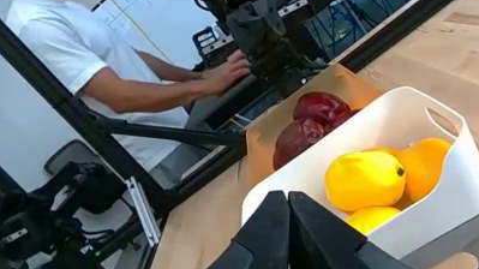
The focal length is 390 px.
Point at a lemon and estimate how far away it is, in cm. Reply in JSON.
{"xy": [364, 174], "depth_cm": 30.0}
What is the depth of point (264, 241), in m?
0.075
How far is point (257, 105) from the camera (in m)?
1.090
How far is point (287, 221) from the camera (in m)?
0.086
